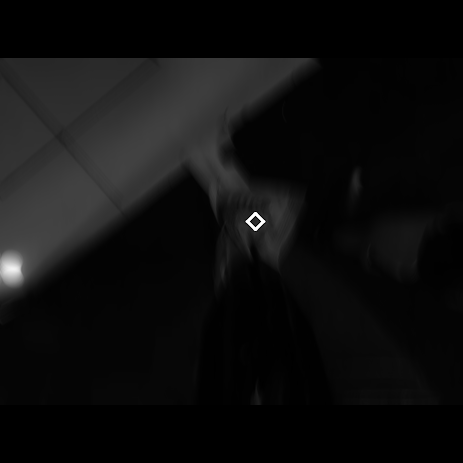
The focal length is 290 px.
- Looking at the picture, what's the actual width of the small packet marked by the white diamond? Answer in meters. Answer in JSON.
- {"estimate_m": 0.039}
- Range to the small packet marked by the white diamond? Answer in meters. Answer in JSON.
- {"estimate_m": 0.118}
